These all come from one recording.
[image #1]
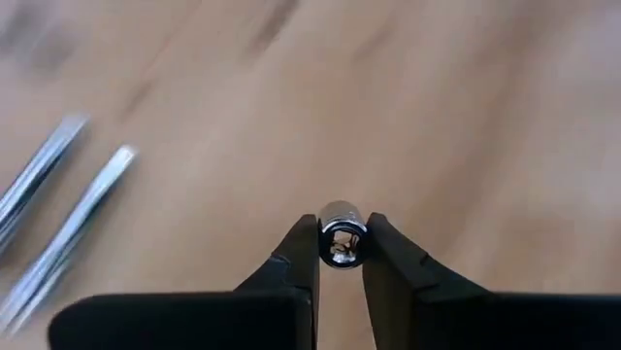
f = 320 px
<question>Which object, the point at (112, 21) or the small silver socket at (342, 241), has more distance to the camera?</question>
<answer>It would be the point at (112, 21).</answer>
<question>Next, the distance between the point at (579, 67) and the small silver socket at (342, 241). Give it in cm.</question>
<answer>That's roughly 26.3 cm.</answer>
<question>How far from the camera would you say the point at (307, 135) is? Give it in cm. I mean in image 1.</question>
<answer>I'd estimate 17.1 cm.</answer>
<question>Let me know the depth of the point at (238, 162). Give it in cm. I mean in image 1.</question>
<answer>16.0 cm, roughly.</answer>
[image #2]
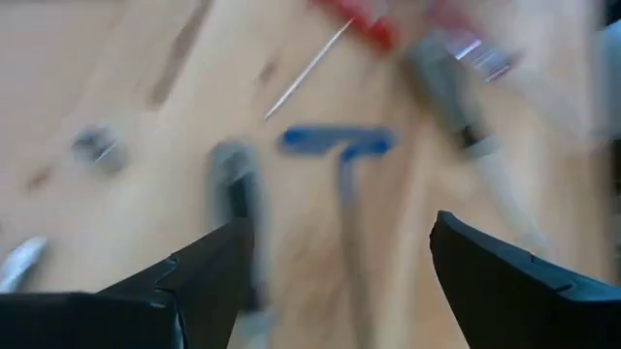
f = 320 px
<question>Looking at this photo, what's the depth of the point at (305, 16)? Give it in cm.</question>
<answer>Maybe 23.6 cm.</answer>
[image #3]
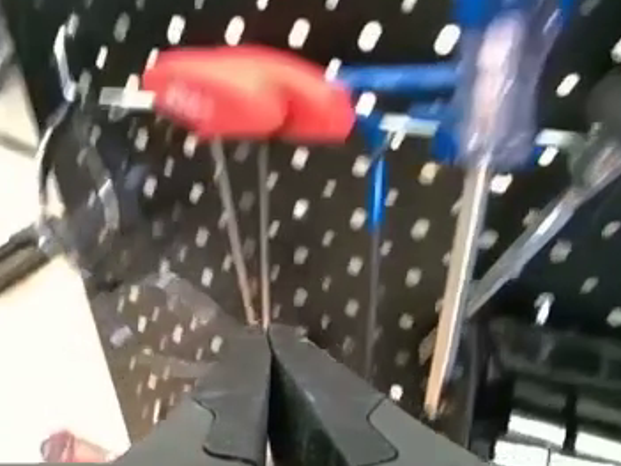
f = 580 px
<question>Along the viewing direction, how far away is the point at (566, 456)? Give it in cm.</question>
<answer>23.6 cm, roughly.</answer>
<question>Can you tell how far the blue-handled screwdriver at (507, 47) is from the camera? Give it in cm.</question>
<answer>The blue-handled screwdriver at (507, 47) sits about 16.9 cm away.</answer>
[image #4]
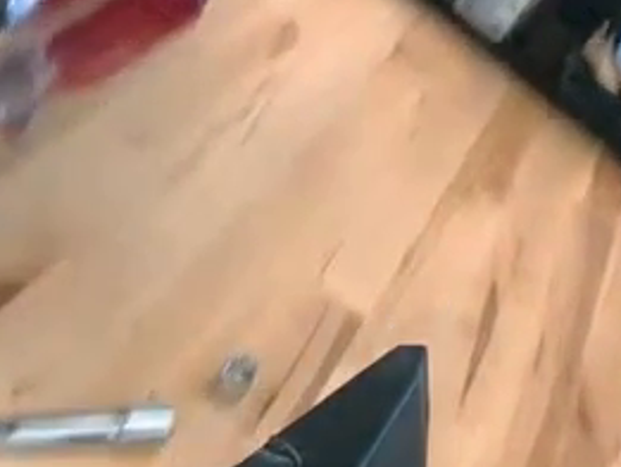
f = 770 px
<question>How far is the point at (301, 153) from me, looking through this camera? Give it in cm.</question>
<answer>That's 48.0 cm.</answer>
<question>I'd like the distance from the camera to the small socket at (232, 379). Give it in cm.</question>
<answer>It's roughly 37.0 cm from the lens.</answer>
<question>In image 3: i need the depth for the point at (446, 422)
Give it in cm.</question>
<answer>The camera is 21.1 cm from the point at (446, 422).</answer>
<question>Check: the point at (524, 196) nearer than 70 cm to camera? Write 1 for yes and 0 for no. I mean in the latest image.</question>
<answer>1</answer>
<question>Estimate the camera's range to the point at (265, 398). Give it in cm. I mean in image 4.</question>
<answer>Approximately 37.1 cm.</answer>
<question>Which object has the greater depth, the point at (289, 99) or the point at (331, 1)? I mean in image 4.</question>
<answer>The point at (331, 1) is farther.</answer>
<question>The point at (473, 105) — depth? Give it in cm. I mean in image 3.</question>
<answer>That's 17.5 cm.</answer>
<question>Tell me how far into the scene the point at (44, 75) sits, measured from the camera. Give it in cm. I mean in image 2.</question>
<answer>About 17.1 cm.</answer>
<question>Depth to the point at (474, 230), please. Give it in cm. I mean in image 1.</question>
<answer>That's 19.2 cm.</answer>
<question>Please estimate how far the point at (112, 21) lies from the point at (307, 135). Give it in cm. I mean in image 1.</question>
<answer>Roughly 11.1 cm in a straight line.</answer>
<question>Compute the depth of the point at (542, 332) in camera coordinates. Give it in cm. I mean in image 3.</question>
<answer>Somewhere near 24.0 cm.</answer>
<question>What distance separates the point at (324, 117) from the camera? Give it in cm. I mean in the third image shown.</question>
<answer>Its depth is about 17.5 cm.</answer>
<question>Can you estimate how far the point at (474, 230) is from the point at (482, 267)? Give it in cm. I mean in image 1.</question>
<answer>I'd say 2.2 cm.</answer>
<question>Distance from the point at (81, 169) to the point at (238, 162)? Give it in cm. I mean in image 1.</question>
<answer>Around 7.0 cm, point to point.</answer>
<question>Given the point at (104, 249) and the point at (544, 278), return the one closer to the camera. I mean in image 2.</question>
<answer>The point at (544, 278), by the look of it.</answer>
